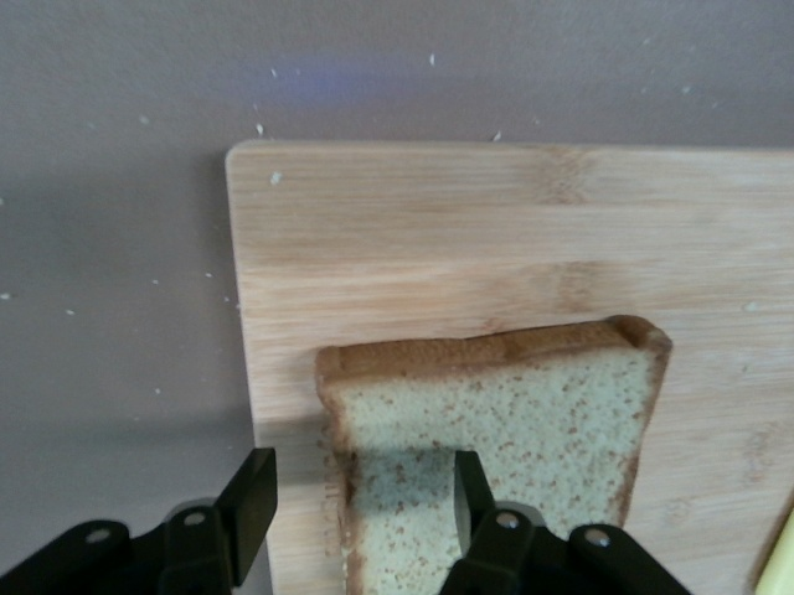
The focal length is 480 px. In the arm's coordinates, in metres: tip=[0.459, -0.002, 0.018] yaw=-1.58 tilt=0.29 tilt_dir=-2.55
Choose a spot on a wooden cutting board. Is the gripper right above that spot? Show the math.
Wooden cutting board: at (436, 237)
Spot straight below the gripper: (368, 474)
Error right in the picture ≈ 0.024 m
Error up in the picture ≈ 0.080 m
Picture right, in the arm's axes = (cos(yaw), sin(yaw)) = (cos(-1.58), sin(-1.58)) = (-0.009, -1.000)
Picture up, in the arm's axes = (-sin(yaw), cos(yaw)) = (1.000, -0.009)
Move = error right × picture right + error up × picture up = 0.024 × (-0.009, -1.000) + 0.080 × (1.000, -0.009) = (0.080, -0.025) m
Goal = tip + move = (0.459, -0.002) + (0.080, -0.025) = (0.539, -0.027) m
Length of the move = √(0.080² + (-0.025)²) = 0.084 m
Lined up (within 0.02 m)? 0.084 ≥ 0.02, so no
